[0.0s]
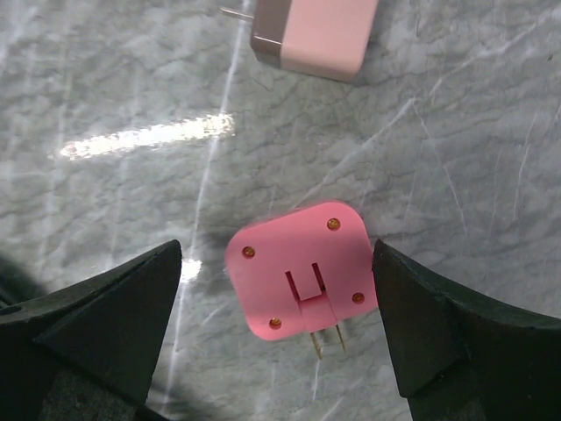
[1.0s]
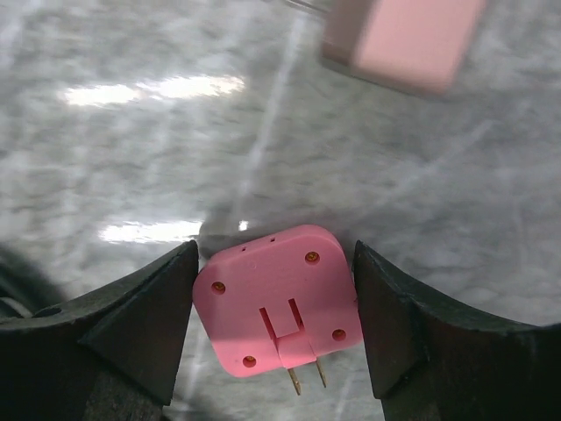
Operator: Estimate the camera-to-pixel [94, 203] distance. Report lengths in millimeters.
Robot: 154 mm
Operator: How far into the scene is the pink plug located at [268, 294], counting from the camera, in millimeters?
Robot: 134 mm
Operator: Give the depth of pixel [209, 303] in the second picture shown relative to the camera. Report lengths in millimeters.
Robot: 137 mm
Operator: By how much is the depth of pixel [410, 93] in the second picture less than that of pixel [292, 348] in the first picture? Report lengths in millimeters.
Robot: 45 mm
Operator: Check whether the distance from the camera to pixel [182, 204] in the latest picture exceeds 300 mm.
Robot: no
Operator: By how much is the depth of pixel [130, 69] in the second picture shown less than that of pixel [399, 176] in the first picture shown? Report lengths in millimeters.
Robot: 24 mm
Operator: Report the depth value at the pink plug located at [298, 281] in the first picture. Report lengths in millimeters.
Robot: 153 mm
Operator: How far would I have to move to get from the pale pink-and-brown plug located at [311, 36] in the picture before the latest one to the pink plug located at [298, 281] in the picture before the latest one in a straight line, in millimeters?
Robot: 100 mm
